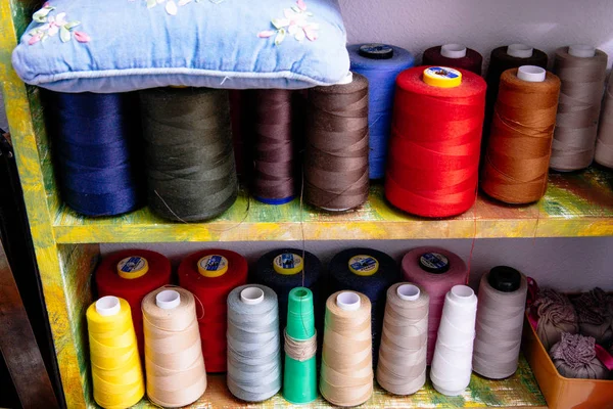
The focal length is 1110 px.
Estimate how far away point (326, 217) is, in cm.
130.4
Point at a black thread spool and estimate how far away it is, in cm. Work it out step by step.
Location: (188, 152)
Endpoints: (181, 88), (196, 221)
Apparent span = √((196 - 181)² + (221 - 88)²) = 134 px
Actual span ≈ 14.9 cm
Distance = focal length × actual span / apparent span = 1110 × 14.9 / 134 = 123.4 cm
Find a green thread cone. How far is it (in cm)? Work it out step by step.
Location: (299, 331)
Endpoints: (299, 403), (300, 287)
Apparent span = √((300 - 299)² + (403 - 287)²) = 116 px
Actual span ≈ 14.8 cm
Distance = focal length × actual span / apparent span = 1110 × 14.8 / 116 = 141.6 cm
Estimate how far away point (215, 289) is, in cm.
142.5
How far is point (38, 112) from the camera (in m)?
1.23
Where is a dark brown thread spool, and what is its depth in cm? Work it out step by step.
Location: (337, 145)
Endpoints: (333, 211), (352, 74)
Apparent span = √((352 - 333)² + (211 - 74)²) = 138 px
Actual span ≈ 15.8 cm
Distance = focal length × actual span / apparent span = 1110 × 15.8 / 138 = 127.1 cm
